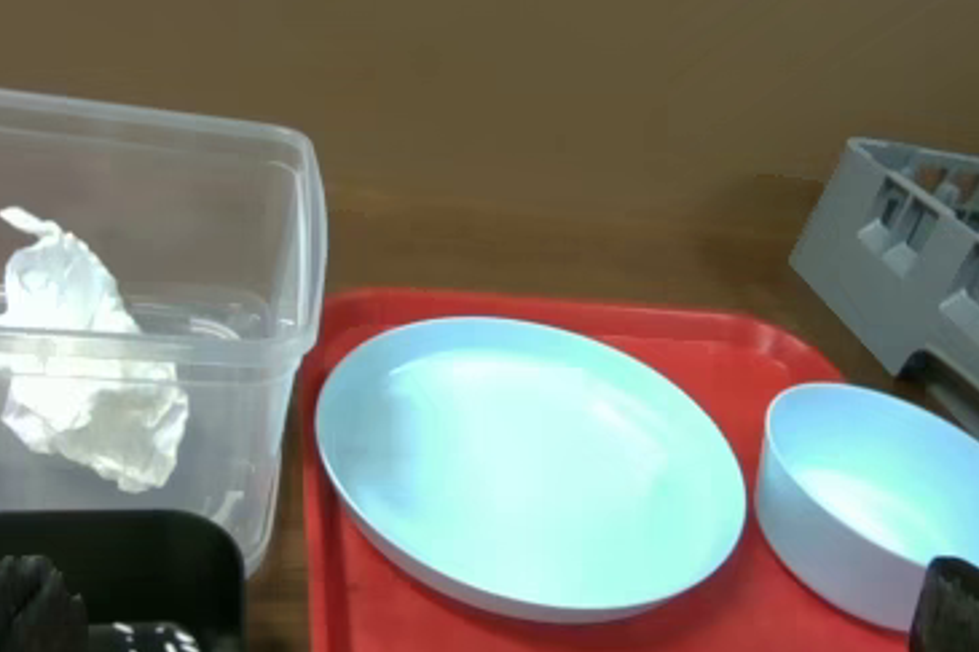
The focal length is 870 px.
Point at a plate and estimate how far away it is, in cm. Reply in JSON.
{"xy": [535, 470], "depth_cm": 38.3}
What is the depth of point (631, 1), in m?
0.597
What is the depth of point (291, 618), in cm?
29.7
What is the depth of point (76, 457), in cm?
26.4
